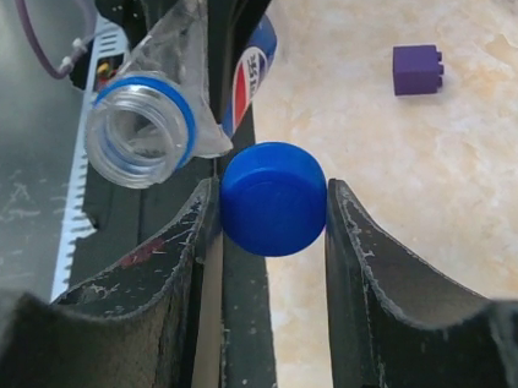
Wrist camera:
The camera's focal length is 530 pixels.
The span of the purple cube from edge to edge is 4.2 cm.
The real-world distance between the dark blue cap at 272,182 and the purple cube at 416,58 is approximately 36.1 cm.
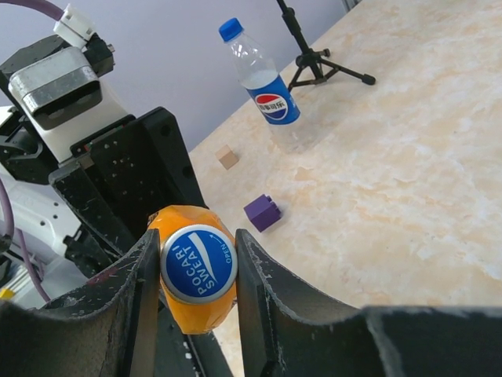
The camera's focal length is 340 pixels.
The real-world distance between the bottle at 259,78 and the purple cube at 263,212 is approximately 19.1 cm.
